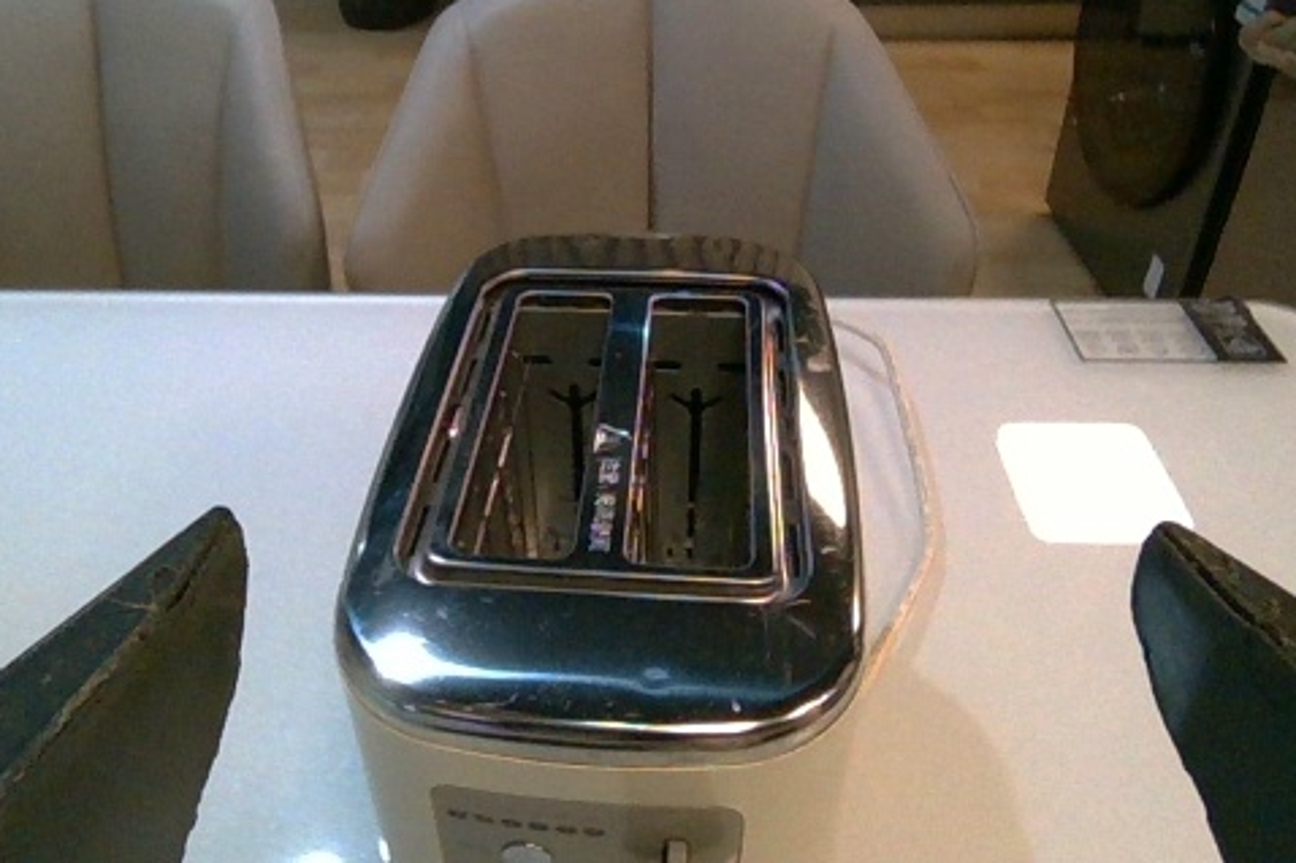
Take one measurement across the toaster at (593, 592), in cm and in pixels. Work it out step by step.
Real size ~ 14.8 cm
Edge pixels: (340, 592), (863, 592)
Size in pixels = 863 - 340 = 523 px
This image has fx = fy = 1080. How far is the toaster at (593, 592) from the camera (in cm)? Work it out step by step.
Distance = focal length * real size / size in pixels = 1080 * 14.8 / 523 = 30.6 cm
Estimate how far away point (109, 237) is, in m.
1.000
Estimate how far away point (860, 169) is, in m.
0.875
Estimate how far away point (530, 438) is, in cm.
44.6
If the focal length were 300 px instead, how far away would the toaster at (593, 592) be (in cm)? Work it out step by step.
Distance = focal length * real size / size in pixels = 300 * 14.8 / 523 = 8.5 cm
